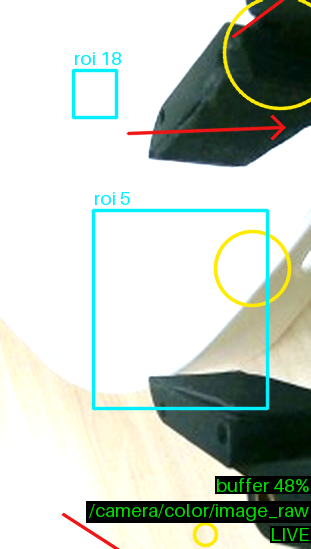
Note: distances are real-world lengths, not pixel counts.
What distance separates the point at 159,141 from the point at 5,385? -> Roughly 8.4 inches.
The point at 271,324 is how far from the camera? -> Roughly 6.6 inches.
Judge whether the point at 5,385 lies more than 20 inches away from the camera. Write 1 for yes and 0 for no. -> 0
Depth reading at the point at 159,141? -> Roughly 3.8 inches.
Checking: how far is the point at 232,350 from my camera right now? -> Roughly 6.1 inches.
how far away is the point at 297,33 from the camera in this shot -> Roughly 2.9 inches.
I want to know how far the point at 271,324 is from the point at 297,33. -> Roughly 4.5 inches.
